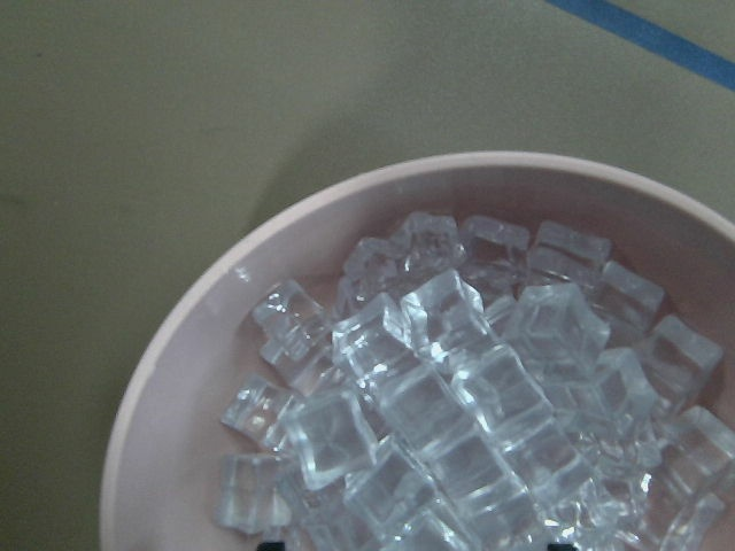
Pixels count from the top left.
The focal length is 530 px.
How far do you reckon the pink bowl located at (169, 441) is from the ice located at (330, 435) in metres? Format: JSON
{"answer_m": 0.049}

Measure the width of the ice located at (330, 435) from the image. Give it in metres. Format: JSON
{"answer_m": 0.024}

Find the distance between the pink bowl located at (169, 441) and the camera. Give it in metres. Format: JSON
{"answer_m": 0.162}

